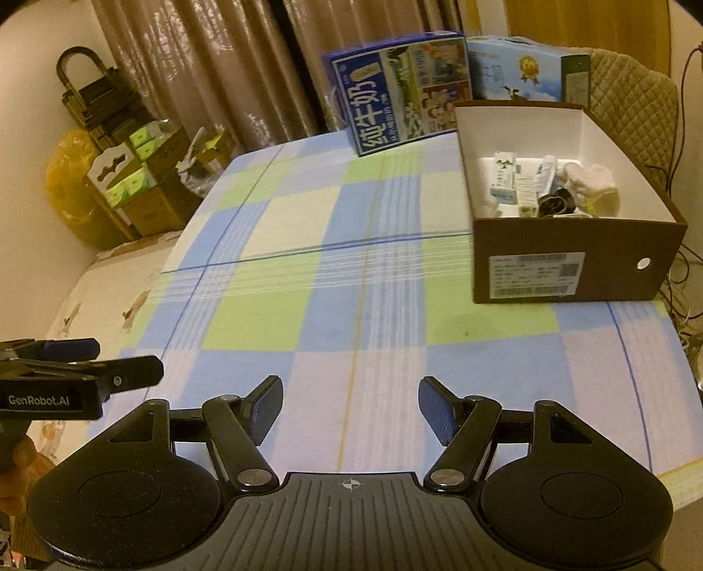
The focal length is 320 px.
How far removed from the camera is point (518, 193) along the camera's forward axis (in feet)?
1.268

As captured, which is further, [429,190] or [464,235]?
[429,190]

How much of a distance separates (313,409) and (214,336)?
19.3 centimetres

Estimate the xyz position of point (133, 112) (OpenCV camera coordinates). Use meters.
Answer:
(-1.370, -1.216, 1.483)

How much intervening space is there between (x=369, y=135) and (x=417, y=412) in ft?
1.776

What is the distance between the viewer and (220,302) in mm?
467

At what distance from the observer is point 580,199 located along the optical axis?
369 millimetres

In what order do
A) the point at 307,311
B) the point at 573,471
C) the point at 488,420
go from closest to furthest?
the point at 573,471, the point at 488,420, the point at 307,311

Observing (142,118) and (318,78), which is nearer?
(318,78)

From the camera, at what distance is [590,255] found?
0.257 m

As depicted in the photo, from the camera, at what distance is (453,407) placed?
0.310 ft

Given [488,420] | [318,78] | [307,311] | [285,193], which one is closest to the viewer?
[488,420]

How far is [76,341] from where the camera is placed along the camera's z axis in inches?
7.93

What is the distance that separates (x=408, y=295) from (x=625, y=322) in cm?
26.5

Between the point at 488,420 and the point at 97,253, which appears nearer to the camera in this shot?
the point at 488,420

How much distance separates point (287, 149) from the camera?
2.538ft

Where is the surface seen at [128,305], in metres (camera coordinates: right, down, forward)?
(-0.836, 0.003, 1.044)

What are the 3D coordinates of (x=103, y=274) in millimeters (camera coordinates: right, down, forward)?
(-1213, -149, 1288)

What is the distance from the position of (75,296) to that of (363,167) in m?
1.601

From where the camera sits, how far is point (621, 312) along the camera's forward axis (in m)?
0.283

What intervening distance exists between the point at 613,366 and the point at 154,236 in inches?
63.92

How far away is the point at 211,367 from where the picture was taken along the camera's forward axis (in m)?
0.390

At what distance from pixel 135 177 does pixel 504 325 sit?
1360 mm
